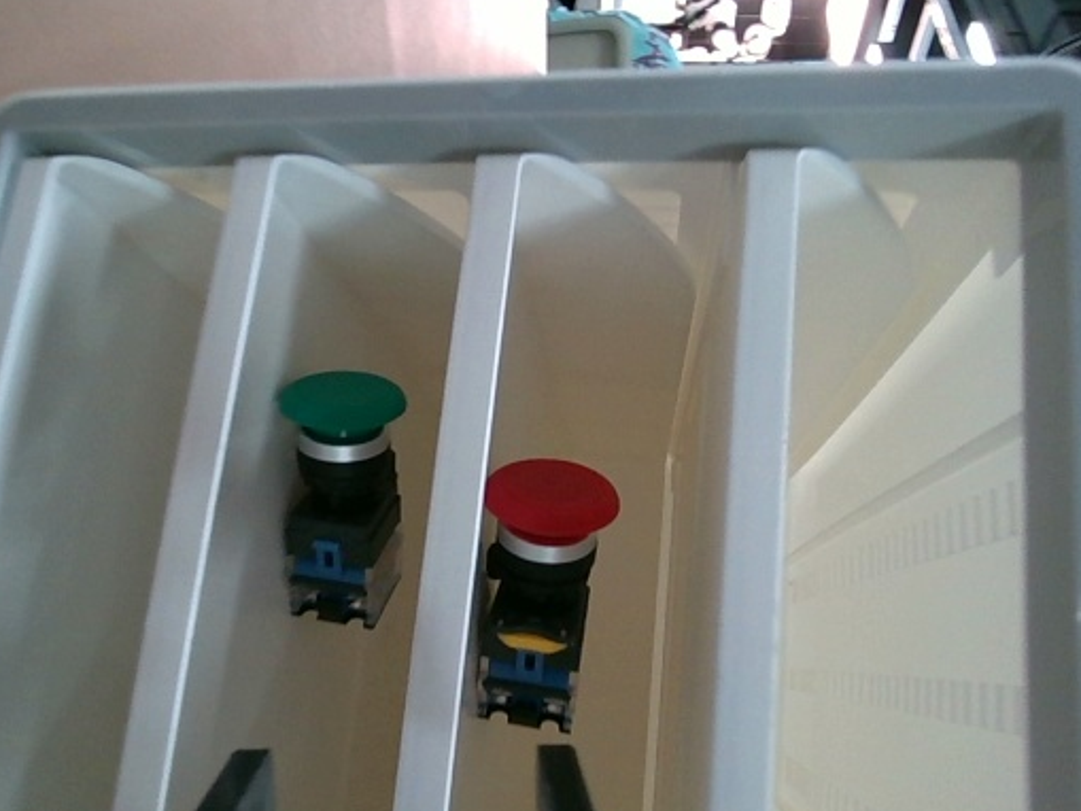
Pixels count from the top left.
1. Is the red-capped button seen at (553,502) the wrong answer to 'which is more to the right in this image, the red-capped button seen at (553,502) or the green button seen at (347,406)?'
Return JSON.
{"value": "no"}
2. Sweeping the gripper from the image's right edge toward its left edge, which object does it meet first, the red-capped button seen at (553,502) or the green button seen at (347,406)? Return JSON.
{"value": "the red-capped button"}
